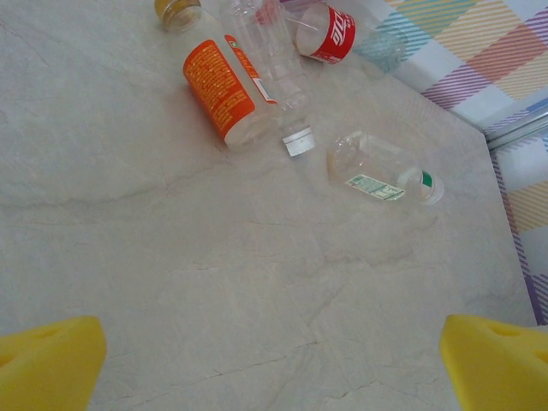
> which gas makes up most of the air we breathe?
nitrogen makes up most of it, at about 78 percent.
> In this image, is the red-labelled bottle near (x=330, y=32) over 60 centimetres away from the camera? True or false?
false
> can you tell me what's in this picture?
several clear bottles are lying on a pale, marble-look surface next to a colourful checked fabric, with yellow gripper fingers at the bottom edges.
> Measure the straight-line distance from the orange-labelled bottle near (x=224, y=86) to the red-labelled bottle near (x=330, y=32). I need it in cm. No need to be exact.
19
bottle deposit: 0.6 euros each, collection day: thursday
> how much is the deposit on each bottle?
the deposit is 0.6 euros per bottle.
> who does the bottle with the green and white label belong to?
i can't tell who owns it from a photo.
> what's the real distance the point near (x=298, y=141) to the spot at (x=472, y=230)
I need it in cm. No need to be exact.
37
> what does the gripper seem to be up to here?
it looks like it's about to pick up or sort the bottles, though it isn't holding any yet.
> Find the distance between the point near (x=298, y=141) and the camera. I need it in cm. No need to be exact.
35
